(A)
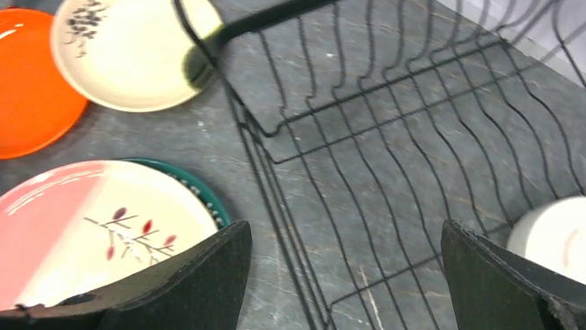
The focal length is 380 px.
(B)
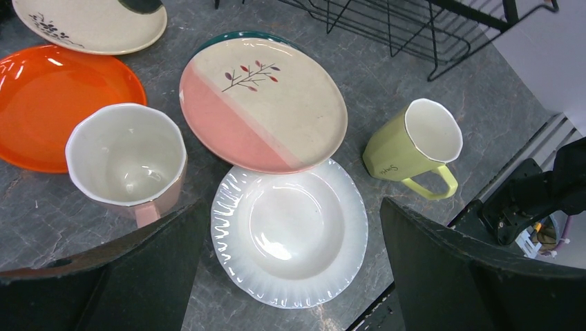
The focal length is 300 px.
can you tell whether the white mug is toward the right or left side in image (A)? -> right
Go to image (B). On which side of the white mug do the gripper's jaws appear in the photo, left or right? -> right
